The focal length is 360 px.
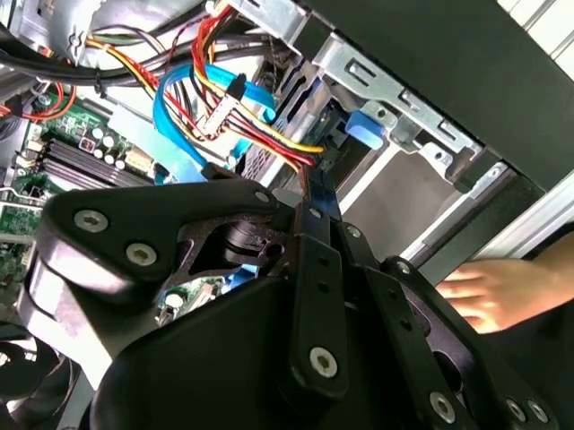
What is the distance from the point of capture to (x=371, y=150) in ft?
0.532

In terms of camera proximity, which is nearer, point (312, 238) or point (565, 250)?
point (312, 238)

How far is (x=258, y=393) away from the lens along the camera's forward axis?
0.203 ft

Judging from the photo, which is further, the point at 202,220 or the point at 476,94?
the point at 476,94

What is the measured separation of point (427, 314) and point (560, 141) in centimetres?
9.8

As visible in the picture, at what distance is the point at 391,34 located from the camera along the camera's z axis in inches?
4.62

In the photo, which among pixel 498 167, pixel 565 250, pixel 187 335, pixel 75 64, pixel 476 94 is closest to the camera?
pixel 187 335

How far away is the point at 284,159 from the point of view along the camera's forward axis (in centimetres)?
15.6

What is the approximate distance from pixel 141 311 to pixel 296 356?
0.109 ft

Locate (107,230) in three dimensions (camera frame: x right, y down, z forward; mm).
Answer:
(-36, 4, 71)

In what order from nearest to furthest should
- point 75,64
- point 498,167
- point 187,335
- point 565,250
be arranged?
1. point 187,335
2. point 498,167
3. point 75,64
4. point 565,250

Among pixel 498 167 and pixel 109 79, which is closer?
pixel 498 167

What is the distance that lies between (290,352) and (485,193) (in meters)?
0.137

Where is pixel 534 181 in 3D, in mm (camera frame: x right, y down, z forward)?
(108, -14, 153)

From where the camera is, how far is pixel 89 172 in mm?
299

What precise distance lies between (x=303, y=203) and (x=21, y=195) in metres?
0.281

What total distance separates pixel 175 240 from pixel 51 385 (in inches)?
13.51

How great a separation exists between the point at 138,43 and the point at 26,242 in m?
0.211

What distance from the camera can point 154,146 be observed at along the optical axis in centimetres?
10.2

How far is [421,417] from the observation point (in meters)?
0.063

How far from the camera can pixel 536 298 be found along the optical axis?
1.338 feet

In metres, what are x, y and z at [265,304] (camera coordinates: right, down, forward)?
(-0.005, 0.021, 0.081)

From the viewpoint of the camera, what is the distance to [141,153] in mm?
291
